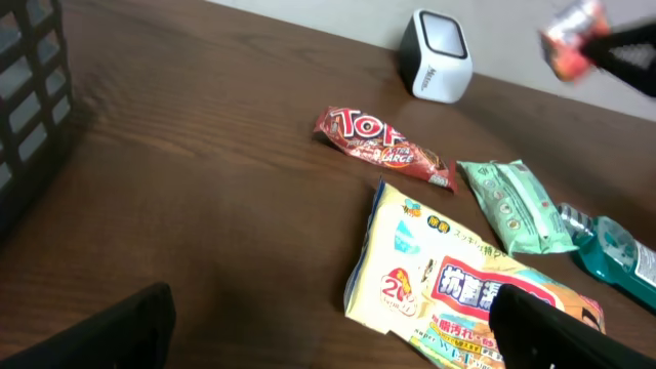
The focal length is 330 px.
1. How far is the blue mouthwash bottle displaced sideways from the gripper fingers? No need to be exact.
275 mm to the right
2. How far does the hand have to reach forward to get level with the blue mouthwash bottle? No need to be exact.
179 mm
